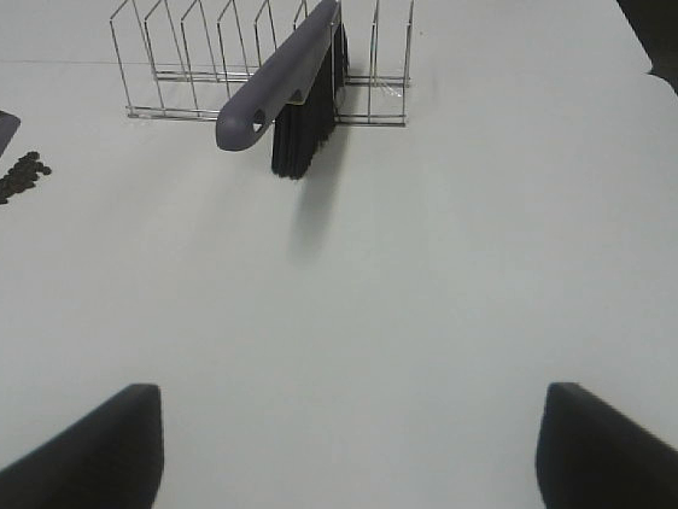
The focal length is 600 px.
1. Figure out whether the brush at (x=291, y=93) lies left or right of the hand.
left
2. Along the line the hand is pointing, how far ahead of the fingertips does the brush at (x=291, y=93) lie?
40.7 centimeters
